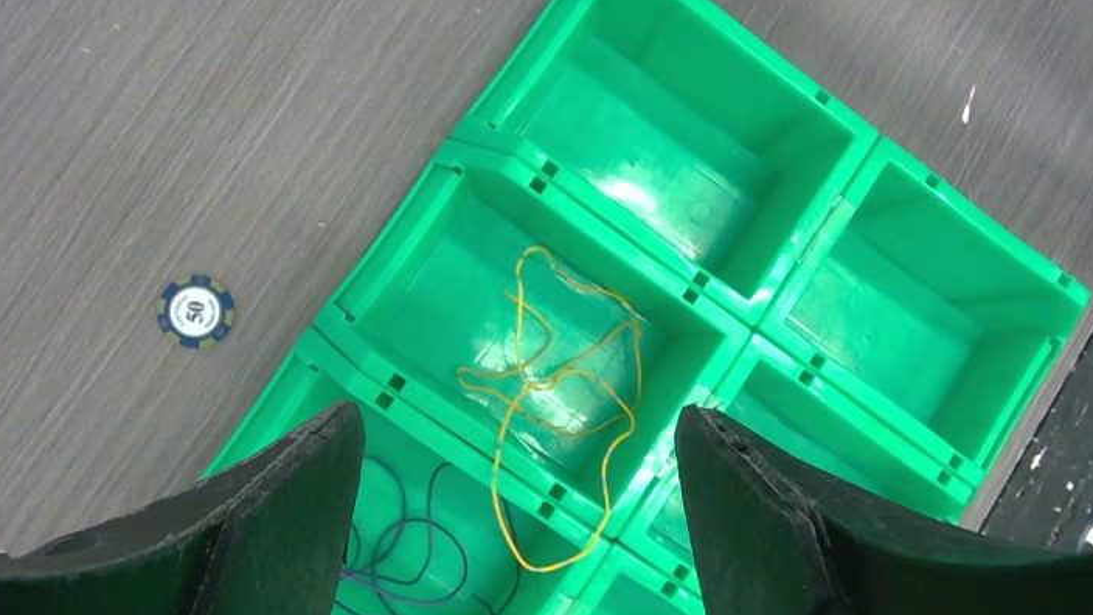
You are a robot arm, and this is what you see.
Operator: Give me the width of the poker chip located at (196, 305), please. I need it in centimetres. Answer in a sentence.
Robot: The physical width of the poker chip located at (196, 305) comes out to 4.0 cm.
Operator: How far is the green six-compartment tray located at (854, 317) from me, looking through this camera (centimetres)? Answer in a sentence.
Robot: Relative to the camera, the green six-compartment tray located at (854, 317) sits at a depth of 41.0 cm.
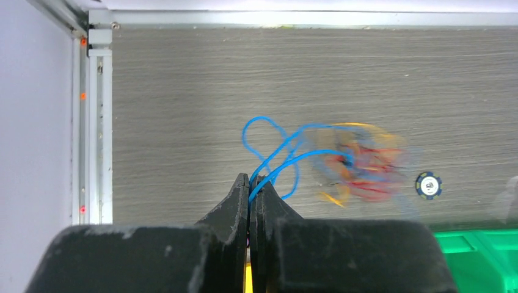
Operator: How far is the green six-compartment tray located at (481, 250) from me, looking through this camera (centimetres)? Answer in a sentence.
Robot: Relative to the camera, the green six-compartment tray located at (481, 250) sits at a depth of 32.6 cm.
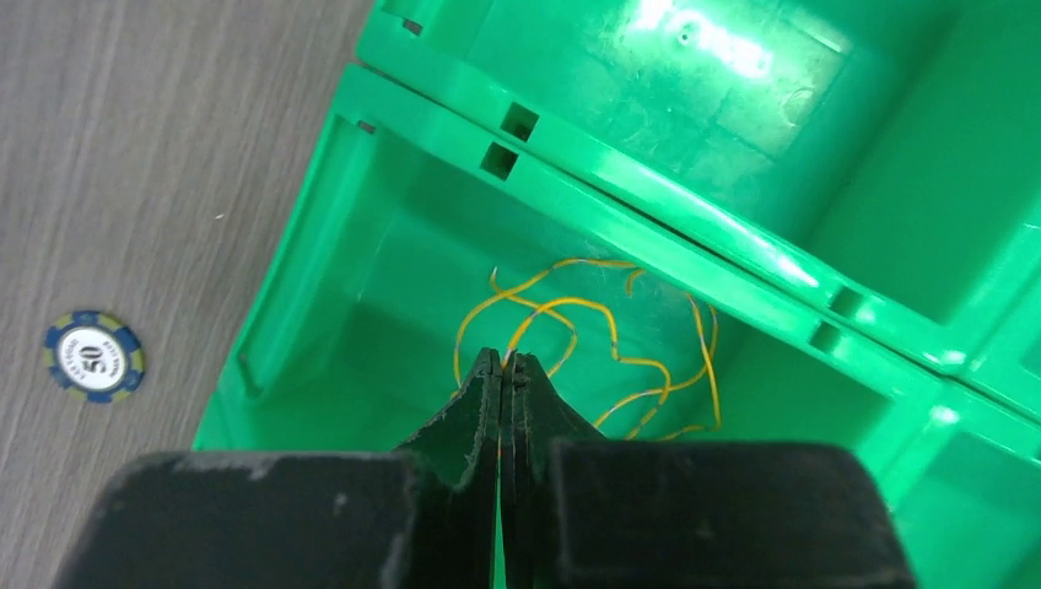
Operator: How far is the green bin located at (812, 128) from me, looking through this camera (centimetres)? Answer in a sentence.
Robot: Relative to the camera, the green bin located at (812, 128) sits at a depth of 19.0 cm.
